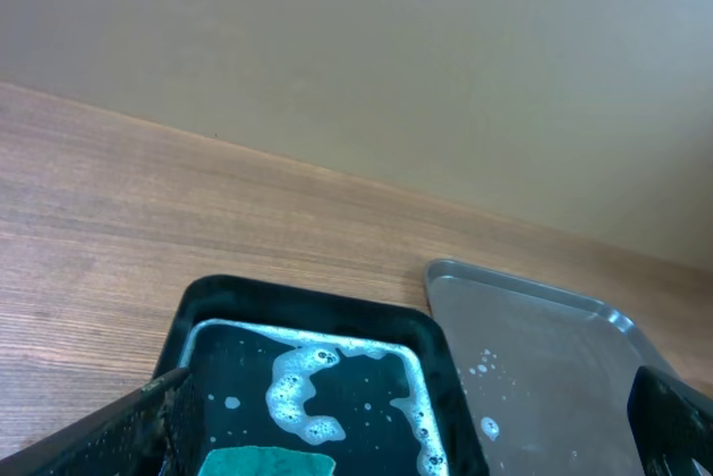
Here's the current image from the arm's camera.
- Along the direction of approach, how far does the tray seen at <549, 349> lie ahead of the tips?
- approximately 28.0 centimeters
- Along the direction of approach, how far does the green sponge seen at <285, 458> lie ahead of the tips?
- approximately 7.5 centimeters
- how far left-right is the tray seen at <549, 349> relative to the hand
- 13.8 centimeters to the right
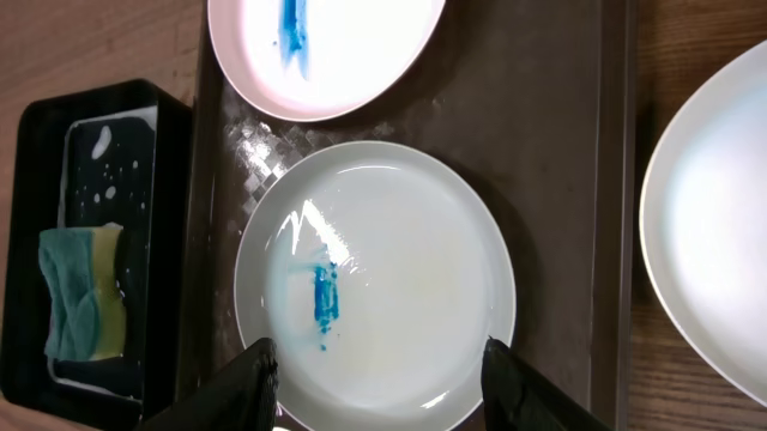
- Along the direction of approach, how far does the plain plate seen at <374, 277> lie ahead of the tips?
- approximately 14.1 centimeters
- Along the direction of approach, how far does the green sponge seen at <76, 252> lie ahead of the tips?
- approximately 21.5 centimeters
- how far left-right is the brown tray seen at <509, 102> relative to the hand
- 7.7 centimeters to the right
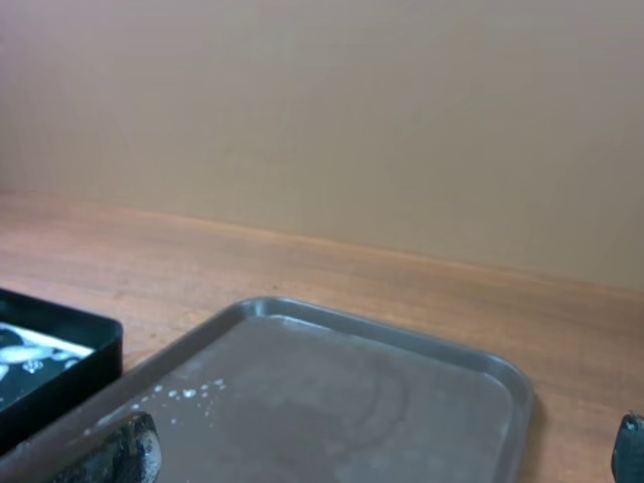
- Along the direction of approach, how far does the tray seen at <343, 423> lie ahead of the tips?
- approximately 20.1 centimeters
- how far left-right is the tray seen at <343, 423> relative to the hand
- 3.4 centimeters to the left
